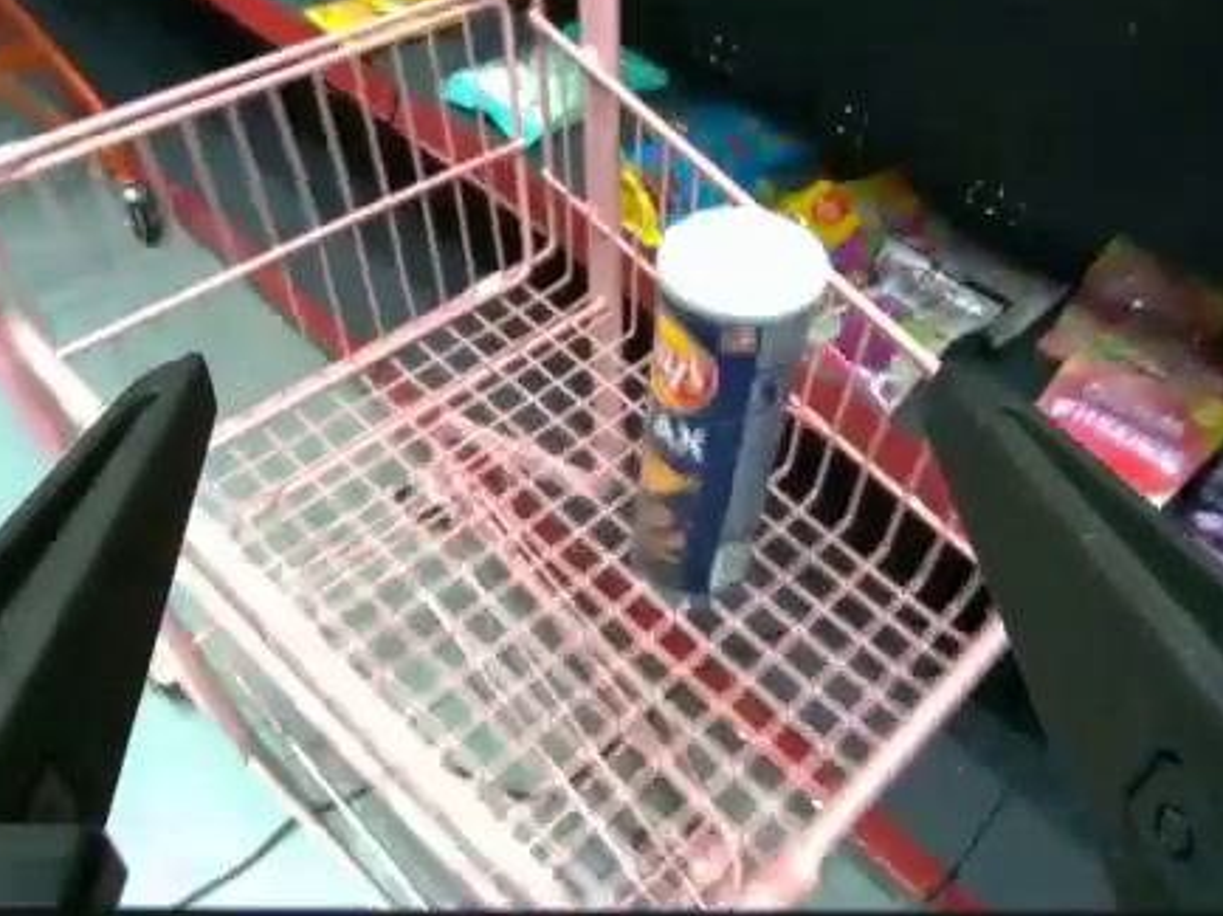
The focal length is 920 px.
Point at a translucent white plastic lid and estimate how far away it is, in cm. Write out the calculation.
Pixel: (742, 260)
Edges: (657, 264), (829, 264)
Apparent size = 829 - 657 = 172 px
True size ≈ 6.6 cm
Distance from the camera = focal length · true size / apparent size = 920 · 6.6 / 172 = 35.3 cm
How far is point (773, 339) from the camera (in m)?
0.35
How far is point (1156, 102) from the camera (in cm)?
71.6
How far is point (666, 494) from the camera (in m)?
0.43
